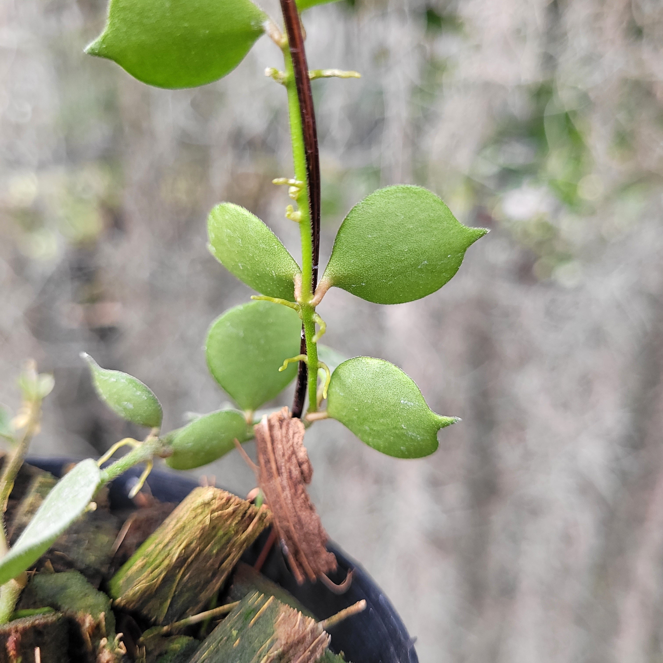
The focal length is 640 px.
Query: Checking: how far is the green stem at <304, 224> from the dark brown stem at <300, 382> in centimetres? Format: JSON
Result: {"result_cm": 2.8}
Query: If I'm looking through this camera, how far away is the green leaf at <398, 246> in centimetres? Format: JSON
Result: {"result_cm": 8.6}
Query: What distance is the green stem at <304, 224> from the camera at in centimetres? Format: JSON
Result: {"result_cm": 8.7}
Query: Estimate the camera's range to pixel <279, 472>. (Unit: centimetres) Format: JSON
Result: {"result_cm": 10.2}
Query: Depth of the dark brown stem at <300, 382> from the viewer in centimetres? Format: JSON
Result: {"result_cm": 10.4}
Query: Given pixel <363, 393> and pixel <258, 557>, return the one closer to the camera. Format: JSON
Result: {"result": "pixel <363, 393>"}
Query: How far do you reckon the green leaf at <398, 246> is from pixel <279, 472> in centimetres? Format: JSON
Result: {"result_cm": 4.1}
